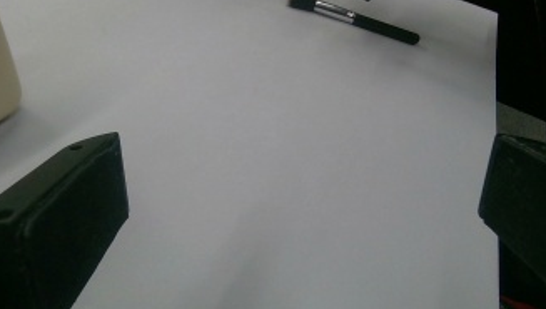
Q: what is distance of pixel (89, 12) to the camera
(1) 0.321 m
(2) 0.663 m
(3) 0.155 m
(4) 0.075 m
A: (1)
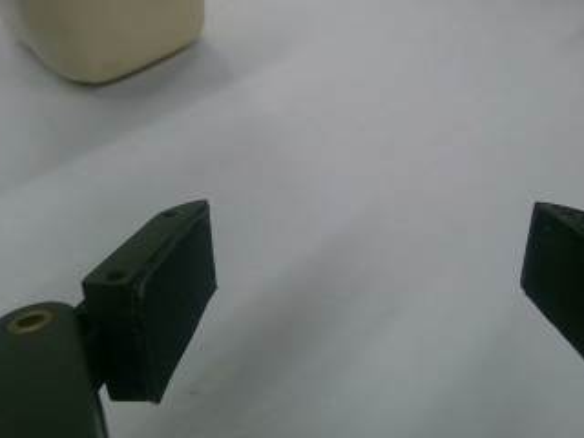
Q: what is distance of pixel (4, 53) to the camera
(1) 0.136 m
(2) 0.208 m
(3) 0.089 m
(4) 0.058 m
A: (2)
